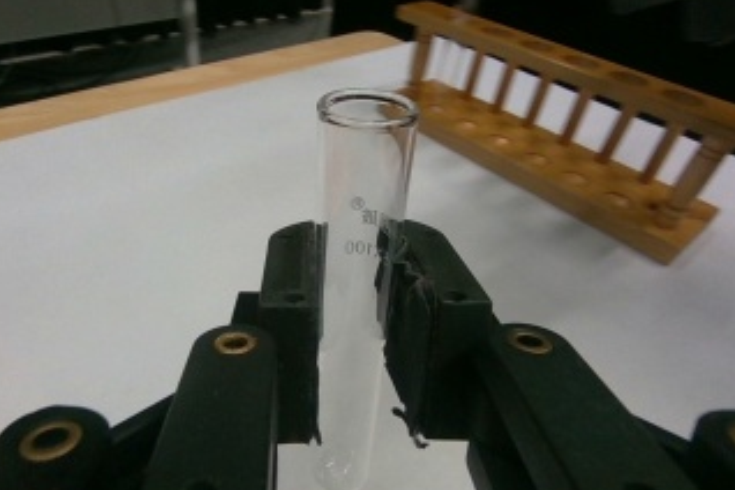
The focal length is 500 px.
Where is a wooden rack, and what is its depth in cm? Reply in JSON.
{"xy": [650, 213], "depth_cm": 31.1}
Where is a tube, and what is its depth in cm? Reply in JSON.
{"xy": [364, 190], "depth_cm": 7.6}
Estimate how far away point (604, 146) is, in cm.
35.1
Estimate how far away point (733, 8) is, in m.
0.13
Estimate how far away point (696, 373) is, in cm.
23.9
